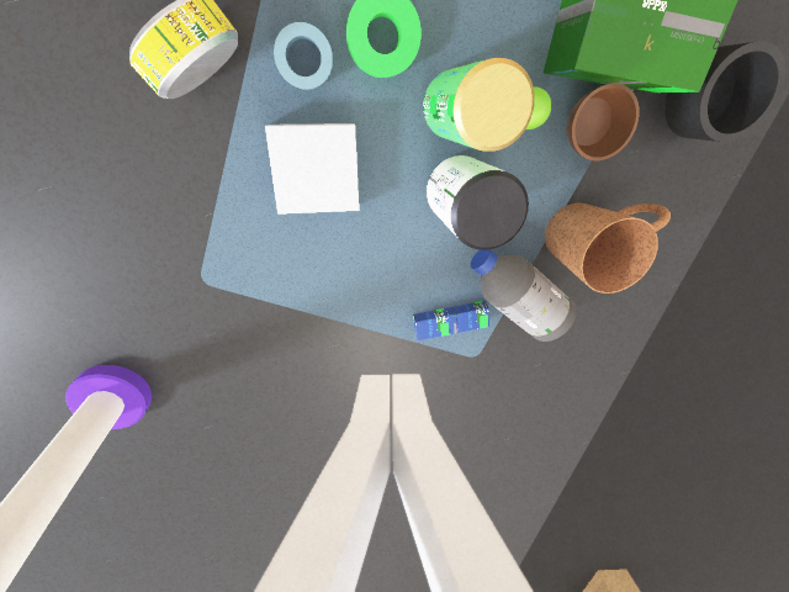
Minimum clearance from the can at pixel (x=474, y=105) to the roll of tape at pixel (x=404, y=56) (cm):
3 centimetres
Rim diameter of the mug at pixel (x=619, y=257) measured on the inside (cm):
8 centimetres
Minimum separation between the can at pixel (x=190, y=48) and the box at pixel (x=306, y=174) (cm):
6 centimetres
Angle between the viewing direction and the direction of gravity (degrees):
28 deg
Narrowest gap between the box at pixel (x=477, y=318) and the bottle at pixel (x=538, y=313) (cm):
1 centimetre
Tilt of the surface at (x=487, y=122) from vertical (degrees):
90 deg
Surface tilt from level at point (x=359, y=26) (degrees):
0 deg
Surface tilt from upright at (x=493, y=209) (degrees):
90 deg
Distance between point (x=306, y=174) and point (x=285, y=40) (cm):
12 centimetres
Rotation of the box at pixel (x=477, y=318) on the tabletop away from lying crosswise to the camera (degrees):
8 deg
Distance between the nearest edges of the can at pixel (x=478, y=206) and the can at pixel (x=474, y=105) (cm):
2 centimetres
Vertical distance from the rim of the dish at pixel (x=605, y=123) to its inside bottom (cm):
3 centimetres
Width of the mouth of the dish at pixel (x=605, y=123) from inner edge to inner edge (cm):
7 centimetres
